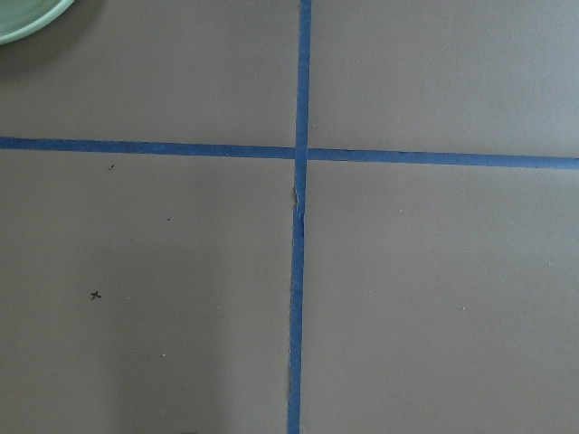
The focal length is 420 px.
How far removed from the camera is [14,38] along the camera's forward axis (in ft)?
1.066

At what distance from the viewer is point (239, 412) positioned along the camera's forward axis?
345mm

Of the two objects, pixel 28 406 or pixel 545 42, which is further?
pixel 545 42

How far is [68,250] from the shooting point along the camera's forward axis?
0.347 m

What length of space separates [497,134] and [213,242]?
26.5 cm

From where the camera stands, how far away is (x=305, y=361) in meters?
0.350

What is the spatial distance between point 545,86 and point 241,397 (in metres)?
0.379

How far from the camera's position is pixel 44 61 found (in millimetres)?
355

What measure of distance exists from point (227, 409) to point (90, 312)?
0.139m

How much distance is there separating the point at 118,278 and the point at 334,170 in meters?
0.203

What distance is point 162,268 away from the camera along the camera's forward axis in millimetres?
349

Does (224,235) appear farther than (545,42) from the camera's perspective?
No

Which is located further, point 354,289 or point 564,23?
point 564,23

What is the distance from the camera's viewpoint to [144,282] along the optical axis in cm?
34.8

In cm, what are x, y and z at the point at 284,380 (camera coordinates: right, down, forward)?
(-0.5, 13.7, 34.8)

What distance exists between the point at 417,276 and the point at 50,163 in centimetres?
32.5

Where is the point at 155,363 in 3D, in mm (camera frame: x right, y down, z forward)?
(-112, 122, 345)

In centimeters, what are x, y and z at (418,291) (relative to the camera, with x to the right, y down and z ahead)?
(10.9, 6.5, 35.7)

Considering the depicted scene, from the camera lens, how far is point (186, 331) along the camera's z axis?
1.140 ft

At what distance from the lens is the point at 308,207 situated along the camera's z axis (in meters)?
0.358
